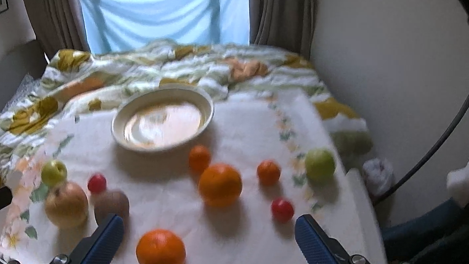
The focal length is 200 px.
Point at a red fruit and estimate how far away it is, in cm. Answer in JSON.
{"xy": [282, 209], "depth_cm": 24.4}
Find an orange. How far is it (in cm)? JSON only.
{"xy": [161, 251], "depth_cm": 19.5}
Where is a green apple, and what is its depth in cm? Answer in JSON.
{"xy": [319, 164], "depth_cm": 26.7}
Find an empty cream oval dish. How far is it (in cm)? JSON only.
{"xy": [122, 123], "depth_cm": 38.6}
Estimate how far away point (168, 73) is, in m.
0.977
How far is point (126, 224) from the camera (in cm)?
26.2
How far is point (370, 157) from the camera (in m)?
0.702
